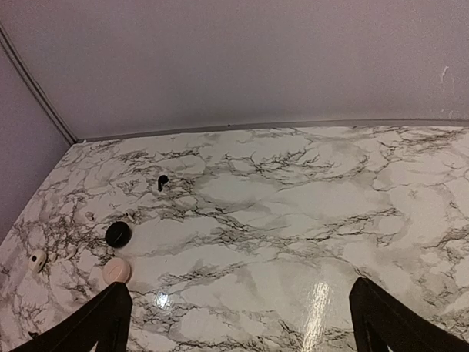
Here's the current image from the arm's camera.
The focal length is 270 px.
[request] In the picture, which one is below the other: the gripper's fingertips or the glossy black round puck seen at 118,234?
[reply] the gripper's fingertips
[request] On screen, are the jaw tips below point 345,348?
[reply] no
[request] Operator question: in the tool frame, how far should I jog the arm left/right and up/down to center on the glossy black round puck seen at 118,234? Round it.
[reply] 20 cm left / 19 cm down
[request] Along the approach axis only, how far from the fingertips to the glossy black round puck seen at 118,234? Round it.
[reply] about 25 cm
